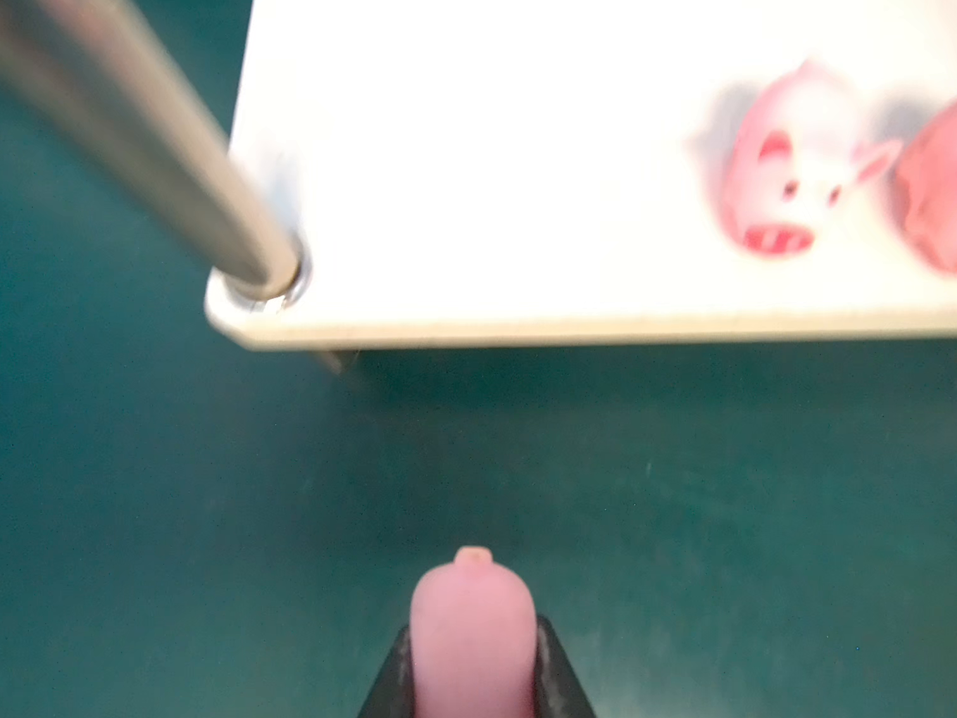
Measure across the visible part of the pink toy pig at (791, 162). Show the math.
Physical size: about 3.6 cm
Edges: (746, 116), (837, 208)
Size in pixels = sqrt((837 - 746)^2 + (208 - 116)^2) = 129 px
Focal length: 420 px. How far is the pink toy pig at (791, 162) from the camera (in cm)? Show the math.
Distance from the camera = focal length * physical size / size in pixels = 420 * 3.6 / 129 = 11.7 cm
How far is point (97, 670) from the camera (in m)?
0.180
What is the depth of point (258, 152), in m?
0.154
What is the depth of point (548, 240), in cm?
13.9
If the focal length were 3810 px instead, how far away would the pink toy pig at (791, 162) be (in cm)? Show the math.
Distance from the camera = focal length * physical size / size in pixels = 3810 * 3.6 / 129 = 106.3 cm
